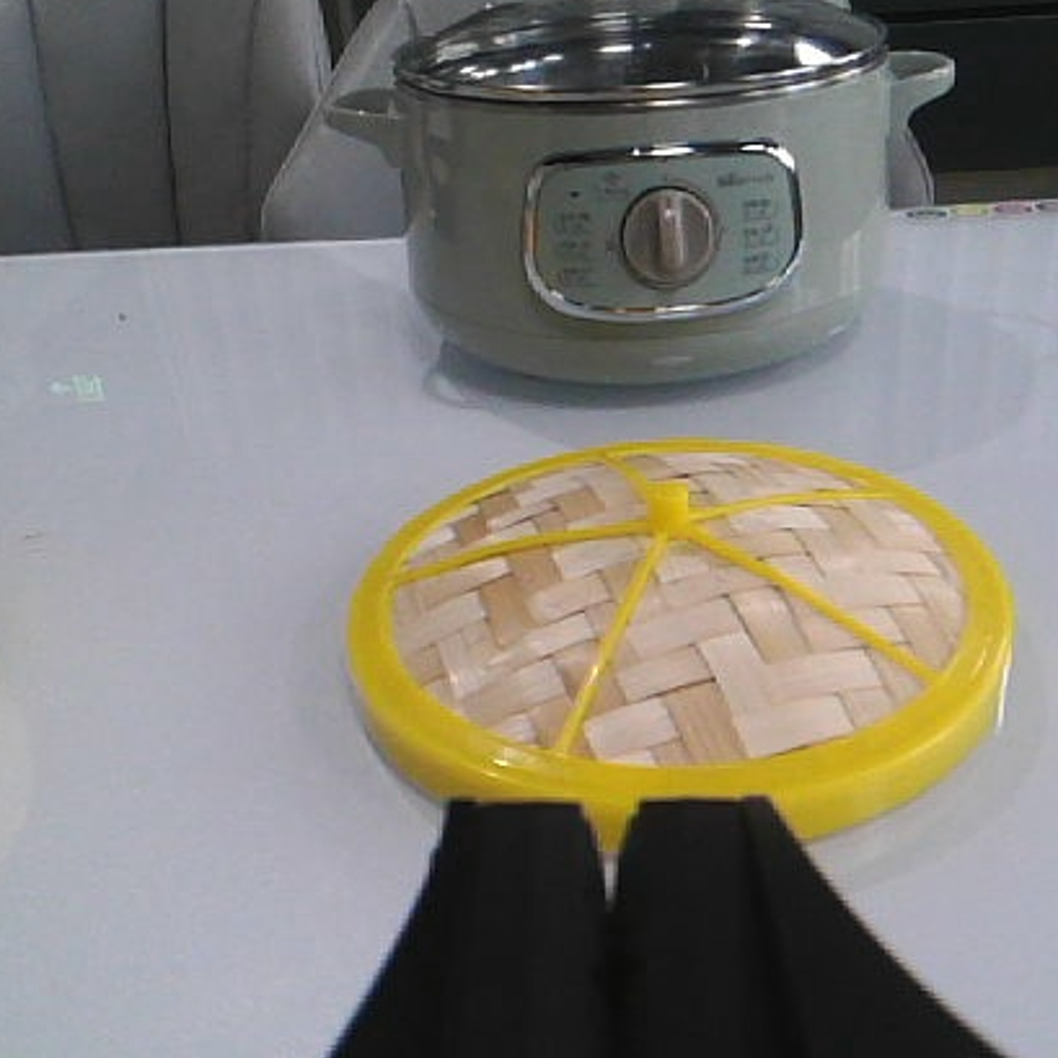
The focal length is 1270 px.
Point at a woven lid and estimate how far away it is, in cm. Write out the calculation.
Pixel: (619, 627)
Opposite edges: (353, 657), (1010, 624)
Span in pixels = √((1010 - 353)² + (657 - 624)²) = 658 px
True span ≈ 20.6 cm
Distance = focal length · true span / span in pixels = 1270 · 20.6 / 658 = 39.8 cm
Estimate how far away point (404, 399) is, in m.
0.62
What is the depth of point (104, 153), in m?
1.45
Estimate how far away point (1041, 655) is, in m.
0.42
